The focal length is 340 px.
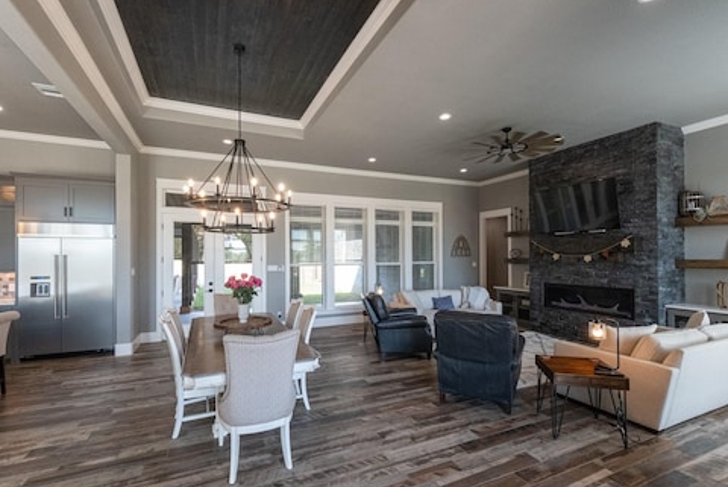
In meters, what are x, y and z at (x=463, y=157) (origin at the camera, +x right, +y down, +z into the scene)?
(1.78, -1.57, 6.54)

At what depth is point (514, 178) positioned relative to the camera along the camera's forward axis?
308 inches

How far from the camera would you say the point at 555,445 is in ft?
8.77

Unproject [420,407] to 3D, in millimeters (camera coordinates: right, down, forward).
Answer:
(521, 1580, 3261)

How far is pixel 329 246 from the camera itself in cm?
699

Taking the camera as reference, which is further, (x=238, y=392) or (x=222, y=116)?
(x=222, y=116)

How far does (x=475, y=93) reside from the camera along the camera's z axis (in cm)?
397

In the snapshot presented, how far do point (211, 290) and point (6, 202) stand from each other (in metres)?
3.01

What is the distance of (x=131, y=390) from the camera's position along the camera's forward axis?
3.45 metres

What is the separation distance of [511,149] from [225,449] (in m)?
4.63

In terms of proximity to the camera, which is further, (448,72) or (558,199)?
(558,199)

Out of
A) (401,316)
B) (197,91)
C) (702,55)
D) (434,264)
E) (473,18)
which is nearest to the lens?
(473,18)

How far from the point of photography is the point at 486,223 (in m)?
9.12

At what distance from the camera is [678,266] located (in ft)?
17.3

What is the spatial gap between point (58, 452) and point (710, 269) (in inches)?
302

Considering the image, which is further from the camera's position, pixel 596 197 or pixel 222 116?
pixel 596 197

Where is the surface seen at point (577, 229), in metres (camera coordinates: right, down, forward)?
(3.52, -0.20, 6.04)

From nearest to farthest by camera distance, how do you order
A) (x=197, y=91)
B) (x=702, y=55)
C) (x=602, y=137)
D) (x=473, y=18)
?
(x=473, y=18)
(x=702, y=55)
(x=197, y=91)
(x=602, y=137)

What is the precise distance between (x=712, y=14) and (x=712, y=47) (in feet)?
2.11

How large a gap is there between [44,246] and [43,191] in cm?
74

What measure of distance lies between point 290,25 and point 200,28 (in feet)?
2.57

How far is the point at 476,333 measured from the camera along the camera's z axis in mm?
3183

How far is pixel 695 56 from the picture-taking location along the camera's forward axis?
11.3ft
